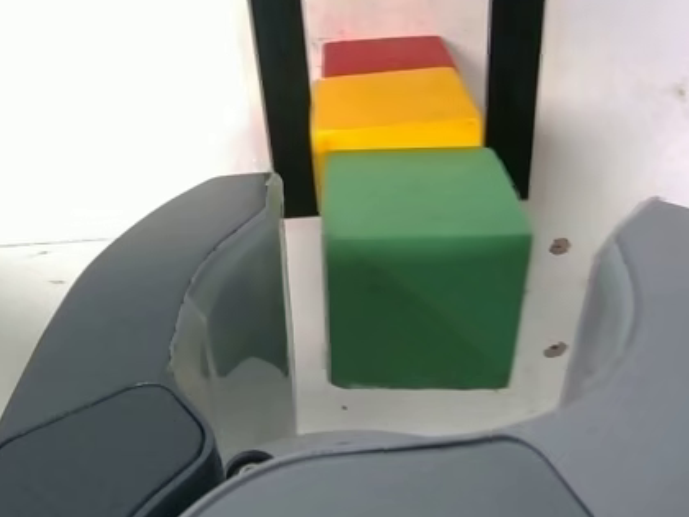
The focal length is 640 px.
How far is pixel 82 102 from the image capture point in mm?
228

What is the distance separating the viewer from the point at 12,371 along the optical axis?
303 millimetres

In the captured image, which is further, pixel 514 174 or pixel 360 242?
pixel 514 174

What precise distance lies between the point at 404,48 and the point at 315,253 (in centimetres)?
9.4

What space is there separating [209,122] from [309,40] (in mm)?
48

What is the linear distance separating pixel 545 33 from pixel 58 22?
0.167 meters

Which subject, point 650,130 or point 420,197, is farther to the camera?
point 650,130

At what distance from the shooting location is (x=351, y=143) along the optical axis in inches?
6.05

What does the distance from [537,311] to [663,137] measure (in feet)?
0.281

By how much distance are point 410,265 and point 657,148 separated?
167mm

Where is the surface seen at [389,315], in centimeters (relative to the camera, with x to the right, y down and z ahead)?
(0.8, 1.1, 12.4)

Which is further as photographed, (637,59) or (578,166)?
(578,166)

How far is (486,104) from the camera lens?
0.234m

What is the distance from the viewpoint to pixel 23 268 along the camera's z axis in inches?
10.57

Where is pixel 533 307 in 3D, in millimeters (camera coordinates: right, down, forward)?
(80, 21, 286)

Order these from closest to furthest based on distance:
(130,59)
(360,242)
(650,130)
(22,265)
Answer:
(360,242), (130,59), (650,130), (22,265)

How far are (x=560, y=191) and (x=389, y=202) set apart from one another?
0.148 m

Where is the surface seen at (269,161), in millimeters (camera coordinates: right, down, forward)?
(-29, -37, 244)

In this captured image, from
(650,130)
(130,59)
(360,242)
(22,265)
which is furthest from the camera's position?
(22,265)

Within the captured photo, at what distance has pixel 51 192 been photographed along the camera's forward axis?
0.814 ft

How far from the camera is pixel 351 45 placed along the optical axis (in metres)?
0.214

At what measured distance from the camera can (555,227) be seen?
0.263 metres

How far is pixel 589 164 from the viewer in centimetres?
24.8
